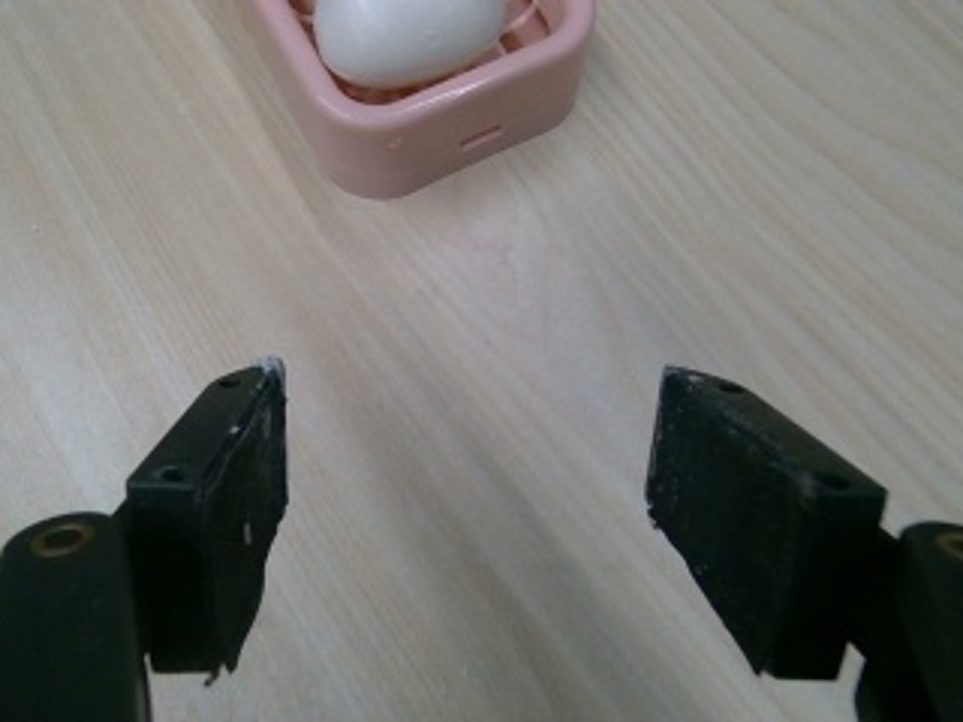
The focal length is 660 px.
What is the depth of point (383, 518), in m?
0.173
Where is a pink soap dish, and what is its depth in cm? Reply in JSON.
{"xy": [395, 139], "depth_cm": 17.4}
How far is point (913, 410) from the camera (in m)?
0.180
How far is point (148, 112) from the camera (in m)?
0.208
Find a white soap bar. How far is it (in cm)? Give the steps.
Position in the image: (395, 43)
Edges: (317, 45), (495, 45)
Size in pixels = 495 - 317 = 178 px
True size ≈ 4.7 cm
Distance from the camera = focal length * true size / size in pixels = 660 * 4.7 / 178 = 17.4 cm
